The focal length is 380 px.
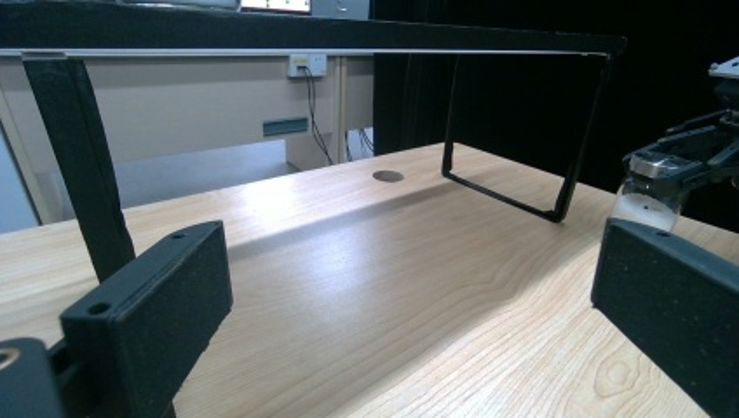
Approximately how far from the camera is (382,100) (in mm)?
1787

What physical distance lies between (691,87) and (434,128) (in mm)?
989

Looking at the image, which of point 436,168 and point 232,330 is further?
point 436,168

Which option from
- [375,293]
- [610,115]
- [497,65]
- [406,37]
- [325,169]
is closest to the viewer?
[406,37]

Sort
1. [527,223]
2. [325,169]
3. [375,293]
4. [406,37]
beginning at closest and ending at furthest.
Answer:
[406,37] → [375,293] → [527,223] → [325,169]

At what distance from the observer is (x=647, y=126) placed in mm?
1087

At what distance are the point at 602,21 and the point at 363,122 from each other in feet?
4.19

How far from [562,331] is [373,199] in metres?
0.36

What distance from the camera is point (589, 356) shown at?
343 mm

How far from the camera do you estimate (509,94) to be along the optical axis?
144.1 cm

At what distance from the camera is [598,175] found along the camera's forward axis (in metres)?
1.22

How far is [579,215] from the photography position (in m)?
0.63

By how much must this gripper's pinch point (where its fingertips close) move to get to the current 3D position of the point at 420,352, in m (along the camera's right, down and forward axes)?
(0.037, 0.121, 0.225)

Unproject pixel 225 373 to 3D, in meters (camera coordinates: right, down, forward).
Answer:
(-0.117, 0.133, 0.306)

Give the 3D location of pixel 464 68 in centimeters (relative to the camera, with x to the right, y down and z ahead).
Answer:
(15.9, -23.6, 63.2)

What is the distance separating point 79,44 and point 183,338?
105mm

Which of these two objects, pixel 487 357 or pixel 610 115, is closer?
pixel 487 357

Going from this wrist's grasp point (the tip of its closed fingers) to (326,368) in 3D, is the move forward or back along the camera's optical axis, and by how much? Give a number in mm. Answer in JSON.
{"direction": "forward", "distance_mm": 204}

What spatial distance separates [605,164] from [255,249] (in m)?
1.16

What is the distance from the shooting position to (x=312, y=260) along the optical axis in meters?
0.47

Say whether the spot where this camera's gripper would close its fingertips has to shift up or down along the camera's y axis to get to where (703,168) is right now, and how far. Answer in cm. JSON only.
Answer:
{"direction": "up", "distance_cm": 5.9}

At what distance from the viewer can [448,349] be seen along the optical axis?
0.34m

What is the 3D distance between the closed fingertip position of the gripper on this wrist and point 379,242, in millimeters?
405

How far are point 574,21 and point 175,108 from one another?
4.974 feet

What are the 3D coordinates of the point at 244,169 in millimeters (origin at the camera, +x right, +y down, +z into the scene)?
(-824, -264, 2510)

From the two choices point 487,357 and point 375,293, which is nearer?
point 487,357

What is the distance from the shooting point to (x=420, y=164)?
0.84 m
